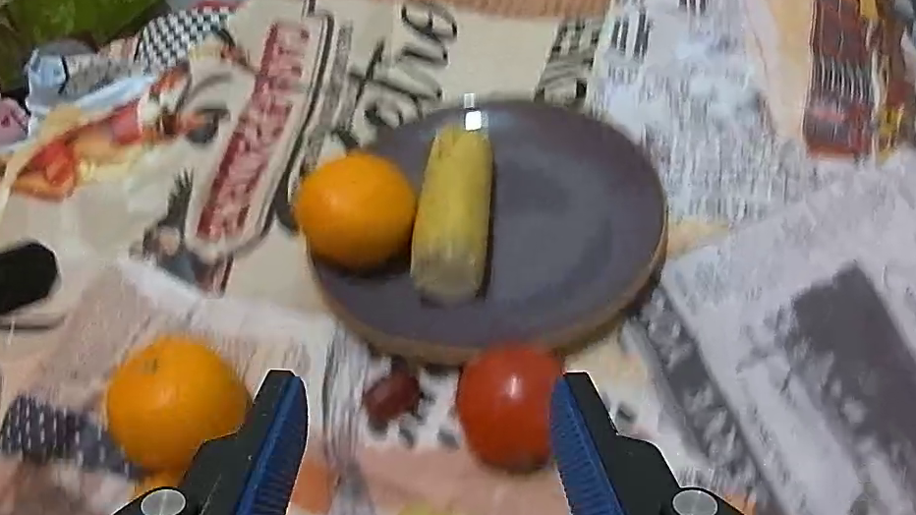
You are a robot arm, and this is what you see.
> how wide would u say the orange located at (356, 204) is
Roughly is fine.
0.06m.
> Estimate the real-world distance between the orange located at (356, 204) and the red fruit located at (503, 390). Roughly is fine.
0.12m.
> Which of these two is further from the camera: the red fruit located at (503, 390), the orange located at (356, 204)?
The orange.
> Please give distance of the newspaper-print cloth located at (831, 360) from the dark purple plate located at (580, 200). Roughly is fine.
0.16m.
